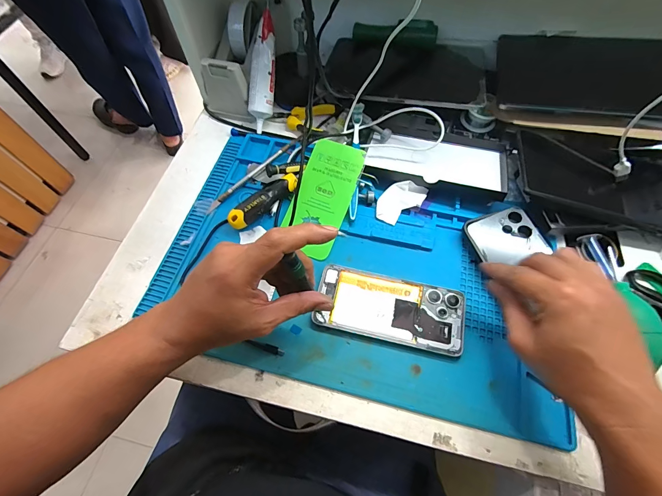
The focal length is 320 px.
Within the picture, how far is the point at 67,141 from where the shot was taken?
1274mm

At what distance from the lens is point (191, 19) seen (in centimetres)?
43.2

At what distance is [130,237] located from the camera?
42.3 cm

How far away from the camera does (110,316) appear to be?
37.4 centimetres

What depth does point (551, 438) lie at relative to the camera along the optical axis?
309mm

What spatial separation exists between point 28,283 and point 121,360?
140.7 cm

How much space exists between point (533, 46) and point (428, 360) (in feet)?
1.697

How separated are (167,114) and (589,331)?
154.8 cm

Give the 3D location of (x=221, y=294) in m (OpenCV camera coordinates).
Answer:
(-0.085, 0.036, 0.247)

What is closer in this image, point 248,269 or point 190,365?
point 248,269

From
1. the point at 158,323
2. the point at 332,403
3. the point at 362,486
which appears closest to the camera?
the point at 158,323

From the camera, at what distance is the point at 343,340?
1.175 ft

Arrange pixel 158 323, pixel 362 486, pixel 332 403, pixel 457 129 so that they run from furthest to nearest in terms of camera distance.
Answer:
pixel 457 129 → pixel 362 486 → pixel 332 403 → pixel 158 323

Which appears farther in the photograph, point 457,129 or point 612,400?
point 457,129

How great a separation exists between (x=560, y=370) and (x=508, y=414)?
0.355 feet

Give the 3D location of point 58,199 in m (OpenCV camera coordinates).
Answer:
(-1.168, -0.207, 1.371)

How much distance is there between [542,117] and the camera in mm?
447

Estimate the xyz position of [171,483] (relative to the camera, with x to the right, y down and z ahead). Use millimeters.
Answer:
(-183, 271, 368)

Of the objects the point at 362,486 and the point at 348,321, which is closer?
the point at 348,321

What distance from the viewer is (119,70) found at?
3.883 ft

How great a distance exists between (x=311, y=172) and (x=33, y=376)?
349mm

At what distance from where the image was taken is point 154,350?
26.6 centimetres

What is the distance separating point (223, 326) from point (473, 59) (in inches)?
22.35
